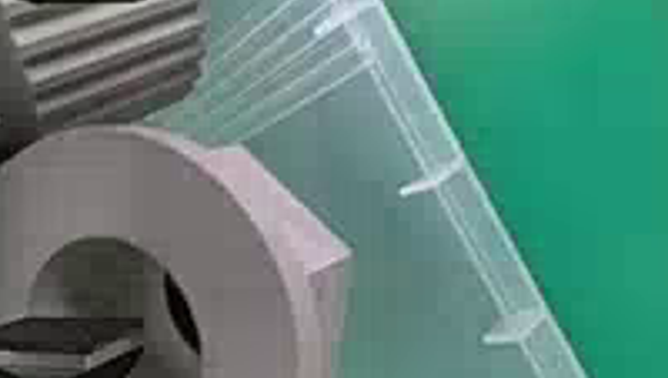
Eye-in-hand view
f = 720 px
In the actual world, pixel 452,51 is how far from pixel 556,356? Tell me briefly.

Around 23 cm, point to point.

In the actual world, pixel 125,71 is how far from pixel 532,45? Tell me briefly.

Around 27 cm, point to point.

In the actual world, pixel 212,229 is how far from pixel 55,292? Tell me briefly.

Around 5 cm, point to point.

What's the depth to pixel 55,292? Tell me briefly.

I'd say 18 cm.

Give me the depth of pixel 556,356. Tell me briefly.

19 cm or so.

